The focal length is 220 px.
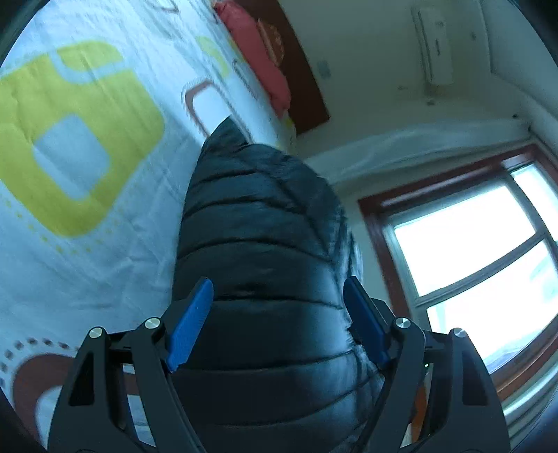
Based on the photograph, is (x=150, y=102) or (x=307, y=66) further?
(x=307, y=66)

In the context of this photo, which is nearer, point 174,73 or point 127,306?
point 127,306

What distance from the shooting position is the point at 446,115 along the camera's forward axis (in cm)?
124.4

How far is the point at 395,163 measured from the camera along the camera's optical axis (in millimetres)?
1022

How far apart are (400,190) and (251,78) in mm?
989

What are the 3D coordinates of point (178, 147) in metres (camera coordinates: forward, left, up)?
(0.263, 0.141, 0.111)

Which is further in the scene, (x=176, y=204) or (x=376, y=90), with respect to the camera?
(x=376, y=90)

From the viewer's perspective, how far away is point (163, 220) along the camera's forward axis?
0.209m

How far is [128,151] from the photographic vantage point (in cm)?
17.4

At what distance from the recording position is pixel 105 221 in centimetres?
13.7

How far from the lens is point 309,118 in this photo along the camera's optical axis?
1772mm

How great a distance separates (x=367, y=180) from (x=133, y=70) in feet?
3.894

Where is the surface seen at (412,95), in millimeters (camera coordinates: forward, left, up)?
(1559, -1330, 1319)

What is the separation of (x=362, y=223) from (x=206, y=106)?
92.4 centimetres

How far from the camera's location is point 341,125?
1.710m

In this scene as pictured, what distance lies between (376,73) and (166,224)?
215.6cm

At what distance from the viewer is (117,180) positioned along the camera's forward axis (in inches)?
6.14
